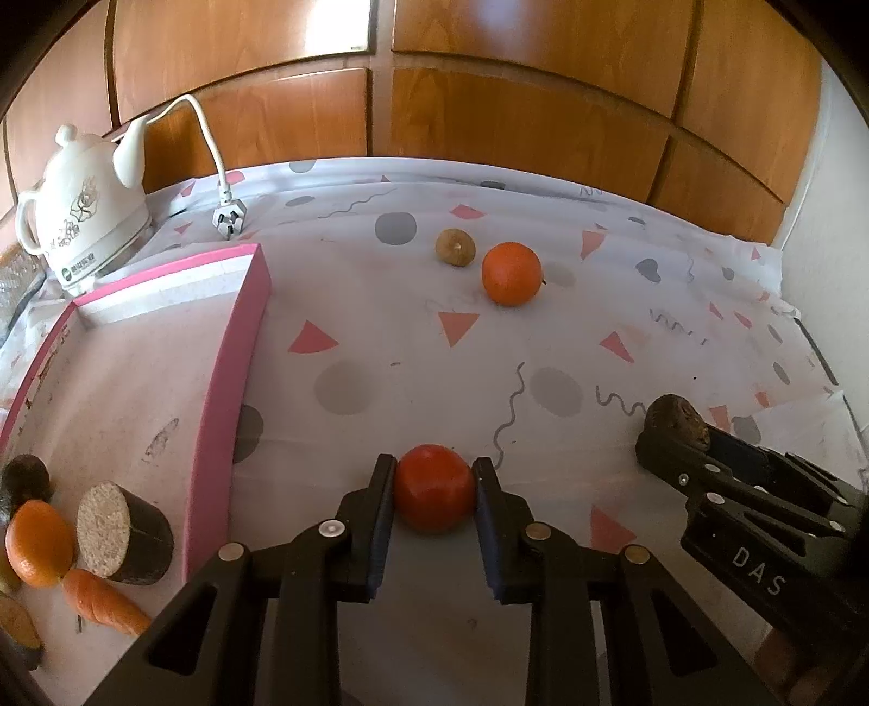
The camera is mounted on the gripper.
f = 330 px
If a depth cutoff kept only the closer of the small brown fruit located at 454,246 and the red tomato-like fruit located at 435,493, would the small brown fruit located at 454,246 be cut out? Answer: Yes
In the OpenGL convention, where the camera looks down the negative z axis, which object has the more negative z value, the small brown fruit located at 454,246 or the red tomato-like fruit located at 435,493? Answer: The small brown fruit
